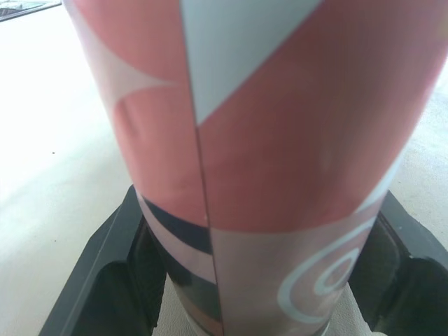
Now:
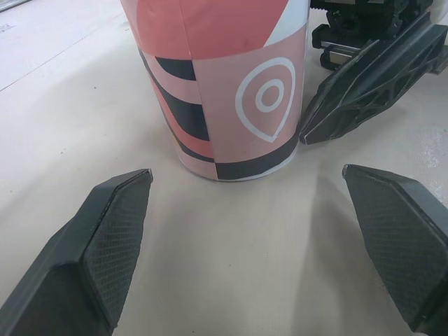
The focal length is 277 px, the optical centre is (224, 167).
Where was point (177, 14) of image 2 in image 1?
moved
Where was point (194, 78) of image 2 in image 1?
moved
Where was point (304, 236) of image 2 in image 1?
out of view
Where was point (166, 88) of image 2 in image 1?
moved
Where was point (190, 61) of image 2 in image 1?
moved
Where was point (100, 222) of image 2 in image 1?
on the gripper
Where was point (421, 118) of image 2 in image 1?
out of view
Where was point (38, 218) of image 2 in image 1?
out of view
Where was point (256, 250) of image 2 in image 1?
out of view
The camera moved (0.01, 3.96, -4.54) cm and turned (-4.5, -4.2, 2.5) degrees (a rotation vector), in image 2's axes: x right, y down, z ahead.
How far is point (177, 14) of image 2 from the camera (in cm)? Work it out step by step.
Match in image 1: it moved, so can't triangulate
Depth ≈ 6.8 cm
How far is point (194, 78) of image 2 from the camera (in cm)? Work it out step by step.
Match in image 1: it moved, so can't triangulate
Depth ≈ 8.2 cm
